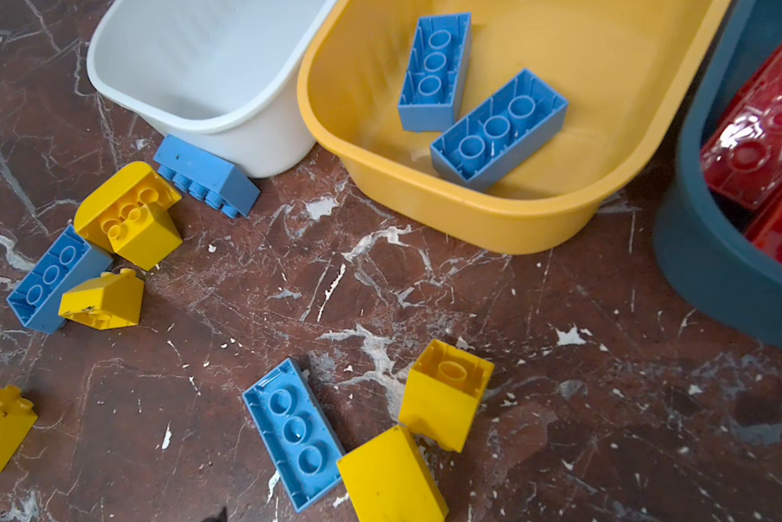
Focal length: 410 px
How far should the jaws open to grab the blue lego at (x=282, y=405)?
0.034 m
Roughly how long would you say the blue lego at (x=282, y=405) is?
0.065 m
